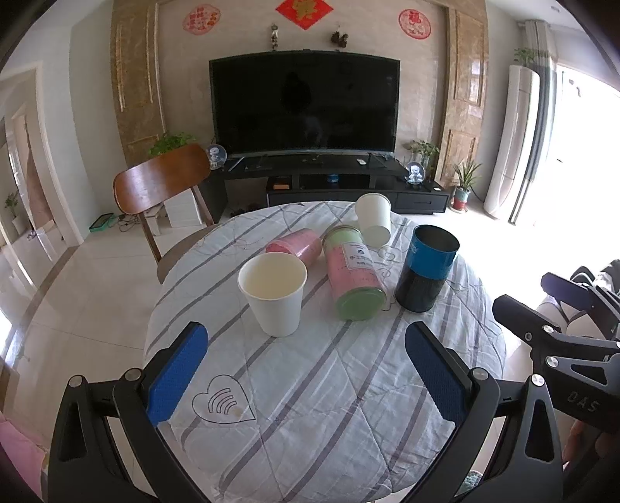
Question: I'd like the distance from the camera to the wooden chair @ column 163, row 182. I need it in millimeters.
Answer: 812 mm

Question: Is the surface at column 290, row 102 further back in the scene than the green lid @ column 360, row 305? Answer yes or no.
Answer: yes

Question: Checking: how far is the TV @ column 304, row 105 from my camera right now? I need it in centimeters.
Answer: 152.1 cm

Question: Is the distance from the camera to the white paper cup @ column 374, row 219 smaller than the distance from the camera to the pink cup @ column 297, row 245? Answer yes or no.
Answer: no

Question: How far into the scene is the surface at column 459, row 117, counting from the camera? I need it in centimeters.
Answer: 160.2 cm

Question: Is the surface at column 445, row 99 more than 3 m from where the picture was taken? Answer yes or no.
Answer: no

